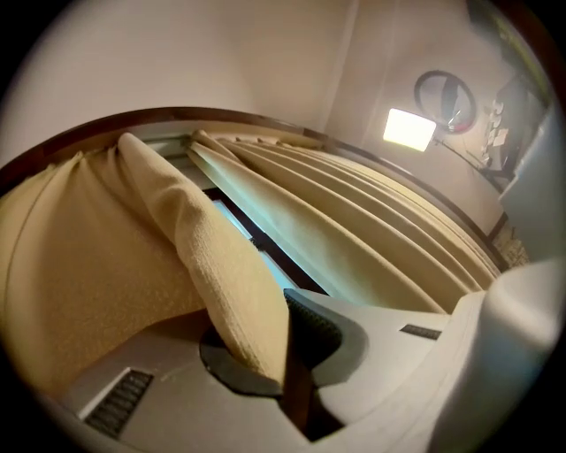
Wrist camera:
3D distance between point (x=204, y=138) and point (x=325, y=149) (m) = 1.087
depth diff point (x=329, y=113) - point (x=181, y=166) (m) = 0.959
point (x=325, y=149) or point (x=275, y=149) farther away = point (x=325, y=149)
